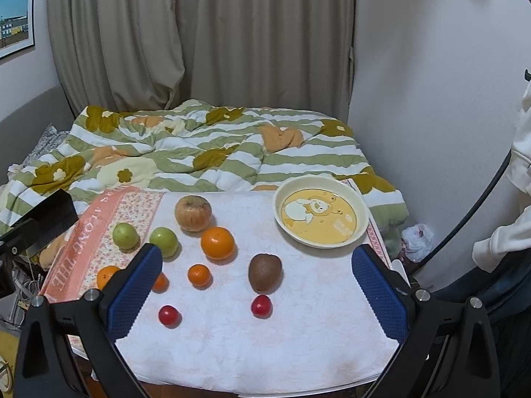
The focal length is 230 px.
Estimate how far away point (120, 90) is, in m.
1.25
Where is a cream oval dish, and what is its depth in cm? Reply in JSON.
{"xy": [320, 211], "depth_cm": 46.6}
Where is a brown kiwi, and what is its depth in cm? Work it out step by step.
Location: (265, 266)
Endpoints: (248, 273), (281, 273)
Size in the image = 281 - 248 = 33 px
Actual size ≈ 5.1 cm
Distance from the camera = focal length * actual size / size in the image = 230 * 5.1 / 33 = 35.5 cm
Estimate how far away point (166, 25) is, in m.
1.04
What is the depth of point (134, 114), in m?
1.26
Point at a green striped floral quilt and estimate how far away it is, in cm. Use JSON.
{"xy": [192, 147], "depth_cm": 100.3}
